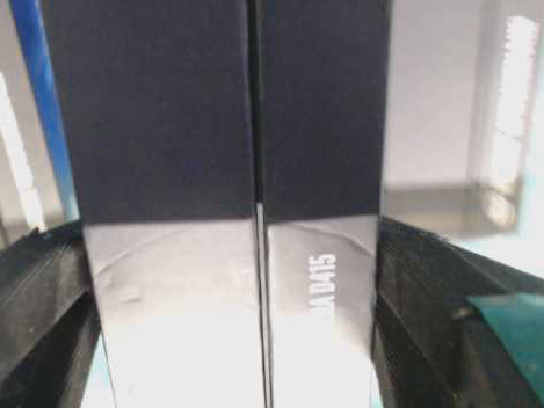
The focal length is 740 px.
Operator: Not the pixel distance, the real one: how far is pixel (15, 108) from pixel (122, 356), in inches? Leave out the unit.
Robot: 4.8
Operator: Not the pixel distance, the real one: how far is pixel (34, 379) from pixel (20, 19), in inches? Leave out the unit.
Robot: 4.9
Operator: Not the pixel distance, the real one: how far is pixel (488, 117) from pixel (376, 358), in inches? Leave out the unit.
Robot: 5.1
